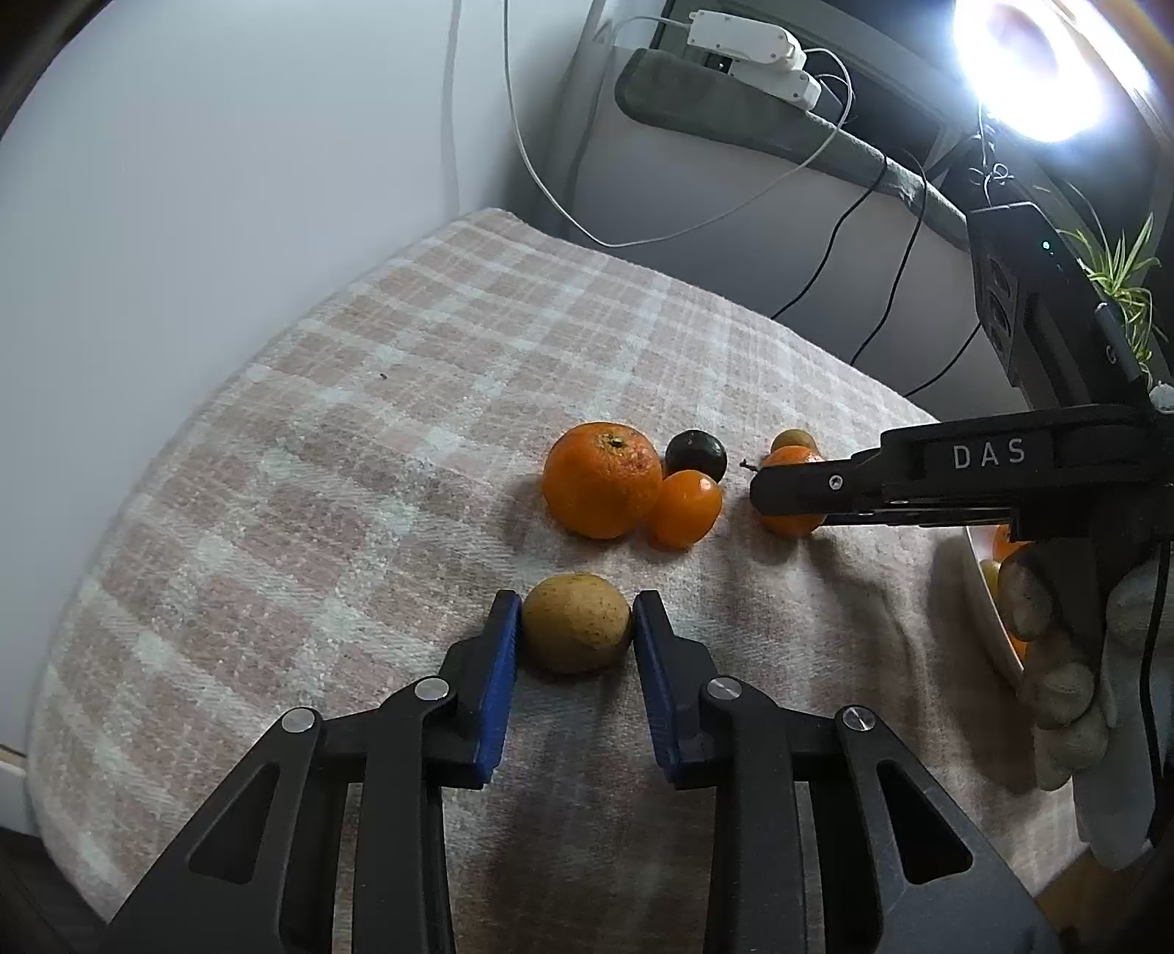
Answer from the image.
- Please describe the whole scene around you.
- I'm looking over a surface covered with a pale pink and white checked cloth, where a few round orange items and a dark one sit near the brownish item between my jaws. On the right, a gloved hand is by another black device marked DAS, with part of a white bowl behind it. Pale walls, loose cables, a bright light and a green plant are in the background.
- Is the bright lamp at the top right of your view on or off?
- On
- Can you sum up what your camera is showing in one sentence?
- My gripper is holding a round brownish item above a checked cloth, with several orange fruits or vegetables and a dark round one nearby.
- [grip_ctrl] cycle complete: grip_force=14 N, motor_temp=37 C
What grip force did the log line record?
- The log line recorded a grip force of 14 N.
- Report the depth value at the dark round fruit at pixel (696,454). (Unit: mm)
- 173 mm
- Which one is deeper in the image, the plaid cloth at pixel (381,411) or the object at pixel (577,622)?
- the plaid cloth
